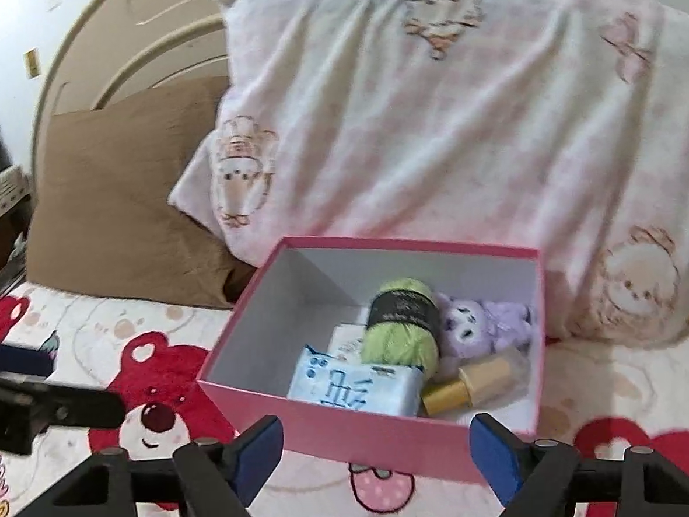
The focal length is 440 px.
**Question:** Grasp planning: width of the yarn? I need it in cm.
**Answer:** approximately 7.2 cm

**Question:** Order the beige headboard and the yarn by distance to the camera: which is closest?
**Answer:** the yarn

